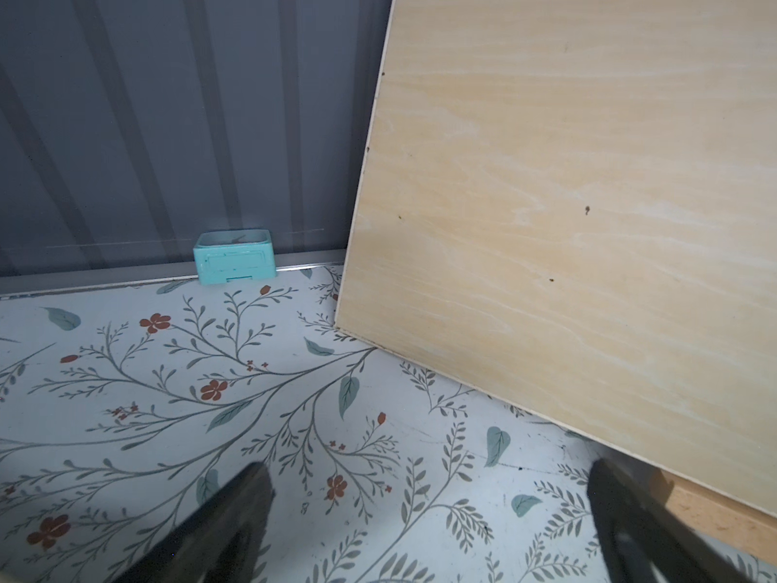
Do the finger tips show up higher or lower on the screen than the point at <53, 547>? The finger tips are higher in the 2D image.
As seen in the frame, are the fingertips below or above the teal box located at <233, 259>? In the frame, the fingertips are below the teal box located at <233, 259>.
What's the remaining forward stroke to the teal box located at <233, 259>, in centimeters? 20 centimeters along the approach axis.
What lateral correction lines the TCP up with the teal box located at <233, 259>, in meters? Close to 0.16 meters left.
